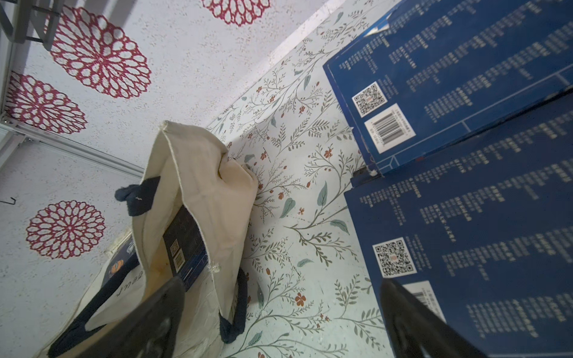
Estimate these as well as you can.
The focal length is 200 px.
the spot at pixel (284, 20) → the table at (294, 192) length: 39.1 cm
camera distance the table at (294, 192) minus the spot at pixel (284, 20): -15.0 cm
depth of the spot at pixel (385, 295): 9.2 cm
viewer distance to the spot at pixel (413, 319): 7.3 cm
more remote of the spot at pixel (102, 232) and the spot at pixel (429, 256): The spot at pixel (102, 232)
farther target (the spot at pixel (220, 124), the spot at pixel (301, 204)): The spot at pixel (220, 124)
